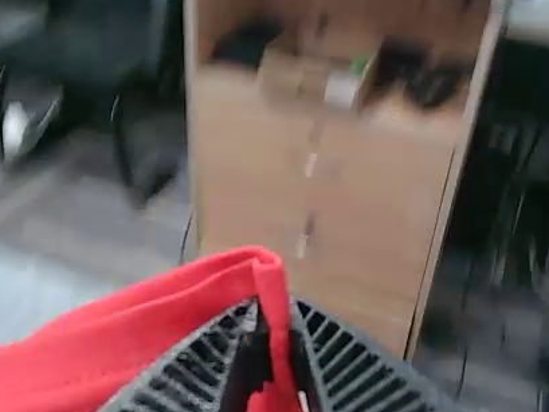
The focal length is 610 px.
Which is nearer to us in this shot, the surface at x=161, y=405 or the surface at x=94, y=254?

The surface at x=161, y=405

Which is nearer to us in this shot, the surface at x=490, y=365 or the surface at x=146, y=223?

The surface at x=490, y=365

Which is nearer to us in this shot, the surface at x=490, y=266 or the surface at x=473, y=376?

The surface at x=473, y=376

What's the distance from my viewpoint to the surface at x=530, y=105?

1.23m

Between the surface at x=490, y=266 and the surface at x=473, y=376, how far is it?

0.36m

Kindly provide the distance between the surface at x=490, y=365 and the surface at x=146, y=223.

0.89m

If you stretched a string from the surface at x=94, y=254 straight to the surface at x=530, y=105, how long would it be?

1.04m

